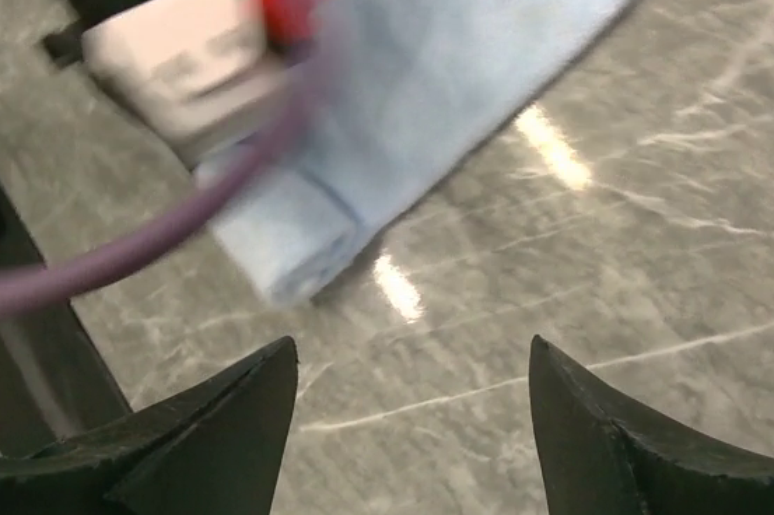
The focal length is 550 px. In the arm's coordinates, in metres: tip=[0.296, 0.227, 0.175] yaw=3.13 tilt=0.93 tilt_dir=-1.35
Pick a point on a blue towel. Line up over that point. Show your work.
Blue towel: at (456, 34)
Where the gripper would land: (509, 323)
Gap right in the picture ≈ -0.029 m
Gap up in the picture ≈ 0.164 m
Picture right, in the arm's axes = (cos(yaw), sin(yaw)) = (cos(3.13), sin(3.13)) = (-1.000, 0.012)
Picture up, in the arm's axes = (-sin(yaw), cos(yaw)) = (-0.012, -1.000)
Move = gap right × picture right + gap up × picture up = -0.029 × (-1.000, 0.012) + 0.164 × (-0.012, -1.000) = (0.027, -0.164) m
Target = tip + move = (0.296, 0.227) + (0.027, -0.164) = (0.323, 0.063) m
Length of the move = √(0.027² + (-0.164)²) = 0.166 m
Already lined up (within 0.02 m)? 0.166 ≥ 0.02, so no
